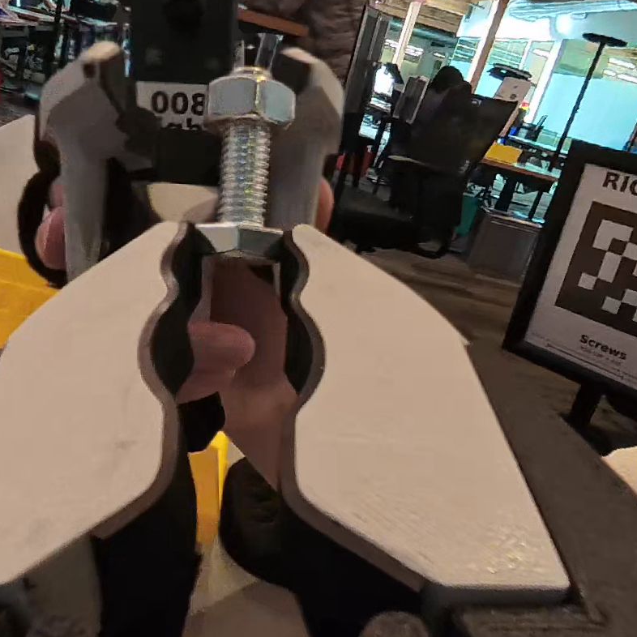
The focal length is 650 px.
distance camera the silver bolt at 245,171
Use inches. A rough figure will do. 5 inches
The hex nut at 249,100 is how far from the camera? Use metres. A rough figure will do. 0.12 metres
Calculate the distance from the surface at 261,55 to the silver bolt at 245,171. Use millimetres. 1997 millimetres
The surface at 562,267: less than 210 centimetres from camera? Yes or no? Yes
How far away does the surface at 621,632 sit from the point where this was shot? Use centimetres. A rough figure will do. 7 centimetres
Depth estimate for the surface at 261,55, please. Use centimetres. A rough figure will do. 194 centimetres
